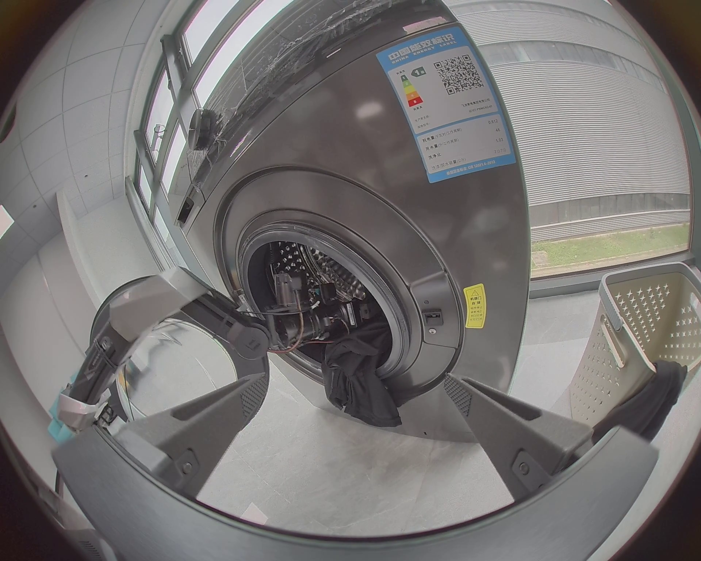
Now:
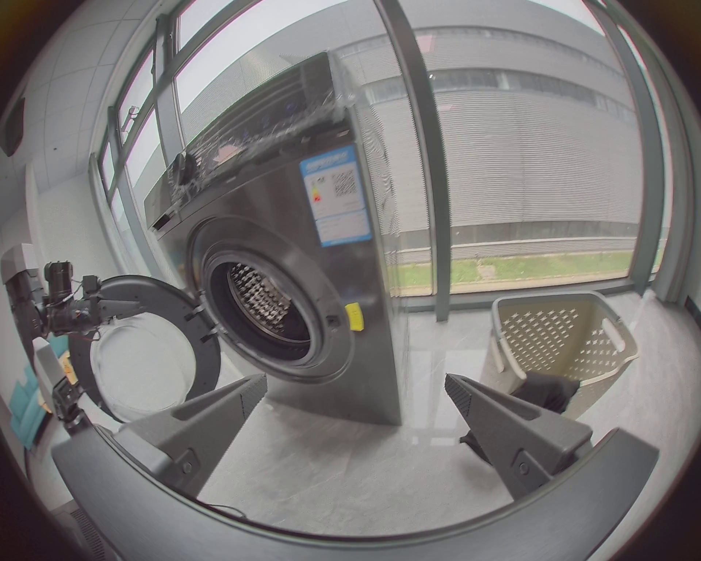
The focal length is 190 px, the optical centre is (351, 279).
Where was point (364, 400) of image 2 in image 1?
[451, 417]
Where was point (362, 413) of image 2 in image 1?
[442, 430]
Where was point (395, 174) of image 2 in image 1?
hidden
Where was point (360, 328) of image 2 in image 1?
[482, 323]
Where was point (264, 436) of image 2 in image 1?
[318, 453]
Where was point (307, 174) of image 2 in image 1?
[391, 67]
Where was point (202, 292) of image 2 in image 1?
[240, 291]
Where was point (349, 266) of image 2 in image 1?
[476, 216]
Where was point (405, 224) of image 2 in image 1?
hidden
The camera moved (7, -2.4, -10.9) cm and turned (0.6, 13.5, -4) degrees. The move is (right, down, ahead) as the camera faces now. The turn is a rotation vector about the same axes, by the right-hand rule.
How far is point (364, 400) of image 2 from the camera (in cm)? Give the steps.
Same point in image 1: (451, 417)
Lens distortion: too large to triangulate
Estimated depth ≈ 43.8 cm
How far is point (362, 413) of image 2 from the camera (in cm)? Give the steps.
Same point in image 1: (442, 430)
Lens distortion: too large to triangulate
Estimated depth ≈ 48.9 cm
